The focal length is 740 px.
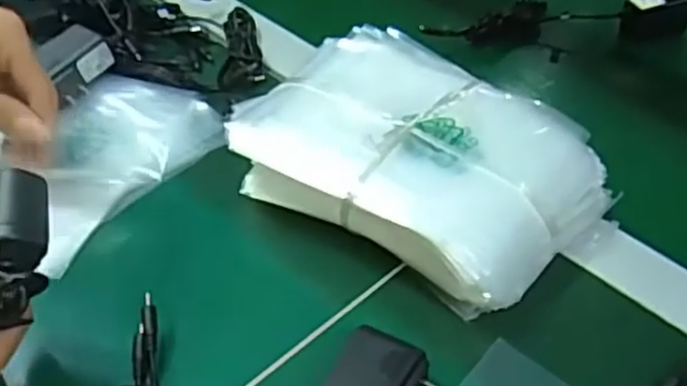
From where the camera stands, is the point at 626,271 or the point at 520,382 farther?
the point at 626,271

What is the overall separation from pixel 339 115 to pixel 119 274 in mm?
175

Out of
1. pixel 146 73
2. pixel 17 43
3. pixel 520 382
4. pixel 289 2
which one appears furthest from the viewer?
pixel 289 2

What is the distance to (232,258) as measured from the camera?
50.5cm

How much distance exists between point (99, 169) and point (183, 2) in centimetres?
21.7

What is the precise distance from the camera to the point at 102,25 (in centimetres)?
62.8

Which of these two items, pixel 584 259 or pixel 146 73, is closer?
pixel 584 259

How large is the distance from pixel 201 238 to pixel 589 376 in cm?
28.5

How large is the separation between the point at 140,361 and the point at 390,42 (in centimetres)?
29.5

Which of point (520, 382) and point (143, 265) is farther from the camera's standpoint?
point (143, 265)

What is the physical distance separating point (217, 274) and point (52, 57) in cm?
21.9

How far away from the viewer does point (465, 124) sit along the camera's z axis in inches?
19.82

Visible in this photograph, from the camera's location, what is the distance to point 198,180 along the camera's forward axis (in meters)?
0.541

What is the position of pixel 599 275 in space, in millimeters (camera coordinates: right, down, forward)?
(172, 56, 483)

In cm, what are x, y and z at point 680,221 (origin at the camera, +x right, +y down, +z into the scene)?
(30.6, 2.6, 65.1)

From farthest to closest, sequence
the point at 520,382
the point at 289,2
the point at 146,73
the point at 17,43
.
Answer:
the point at 289,2
the point at 146,73
the point at 17,43
the point at 520,382

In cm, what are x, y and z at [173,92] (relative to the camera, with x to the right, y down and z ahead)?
(-13.6, -8.1, 60.8)

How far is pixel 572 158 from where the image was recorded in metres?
0.471

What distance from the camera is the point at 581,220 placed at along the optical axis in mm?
489

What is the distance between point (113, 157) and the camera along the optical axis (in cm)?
55.2

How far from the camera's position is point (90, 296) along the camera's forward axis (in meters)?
0.465

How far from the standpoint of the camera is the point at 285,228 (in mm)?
523

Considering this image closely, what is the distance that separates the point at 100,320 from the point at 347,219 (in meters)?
0.163
